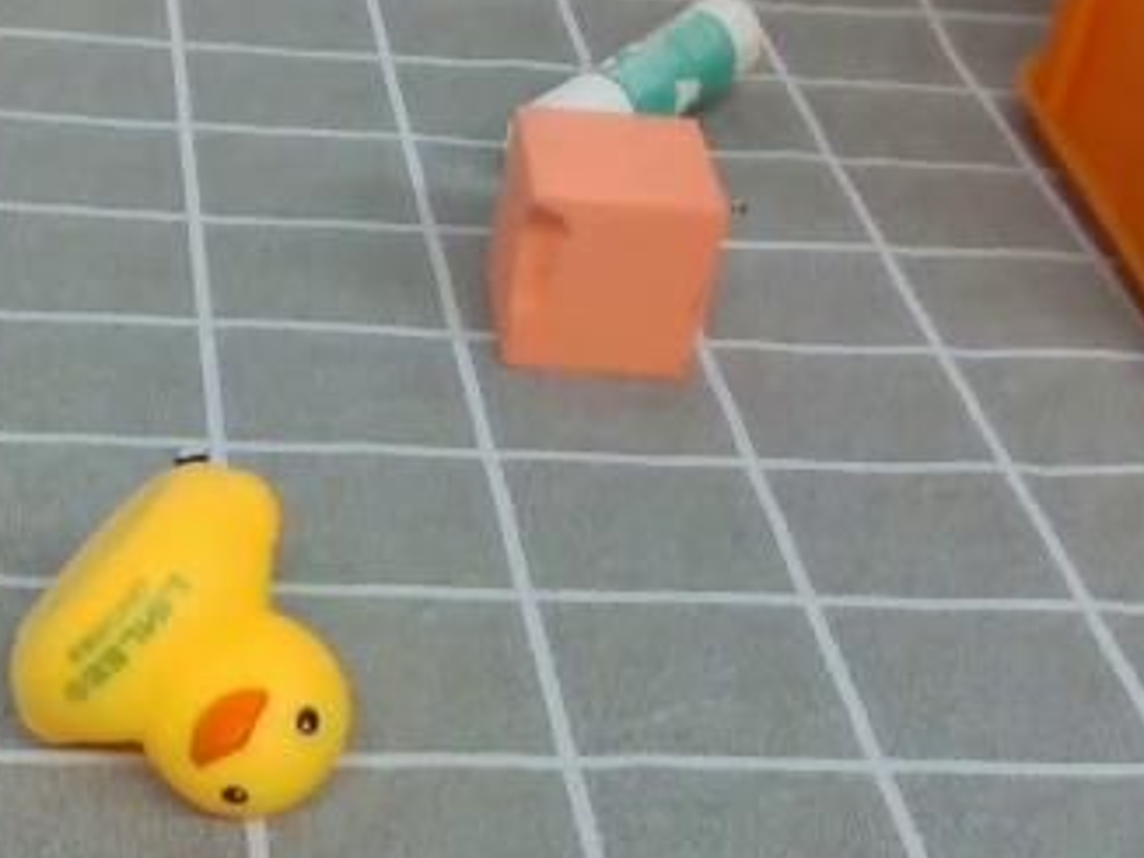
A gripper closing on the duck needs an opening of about 45 millimetres.
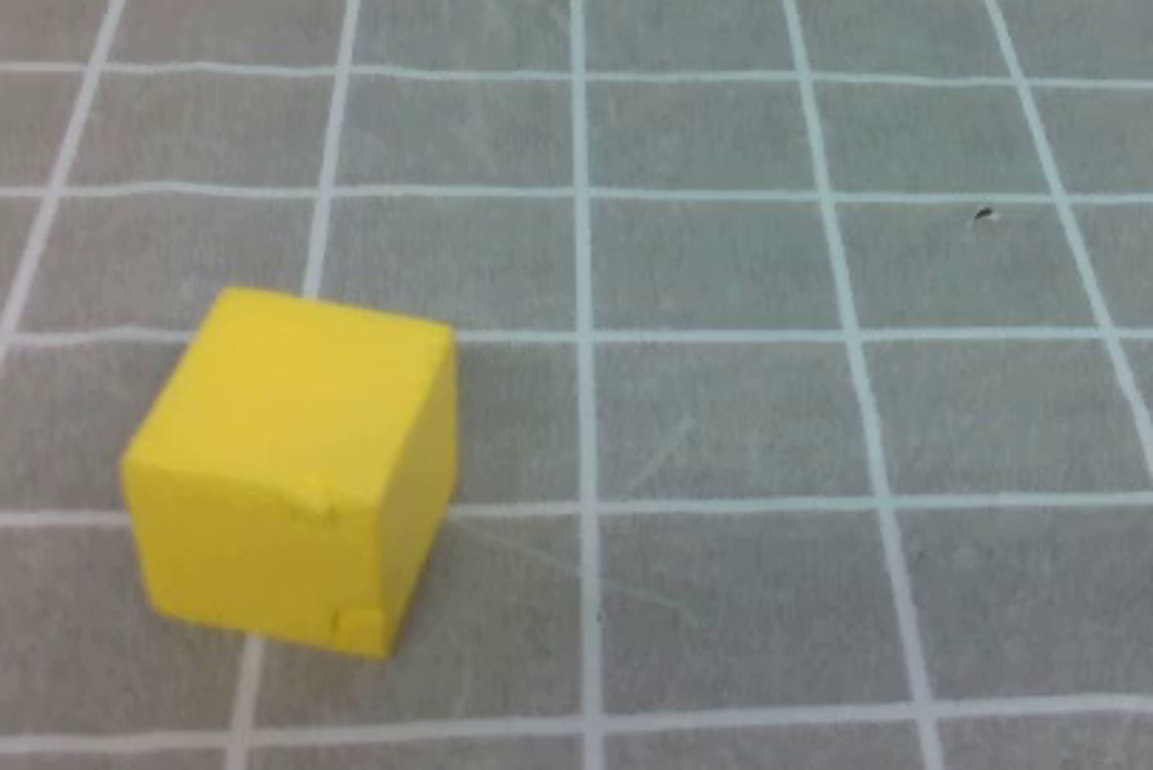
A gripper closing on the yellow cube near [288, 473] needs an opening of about 47 millimetres.
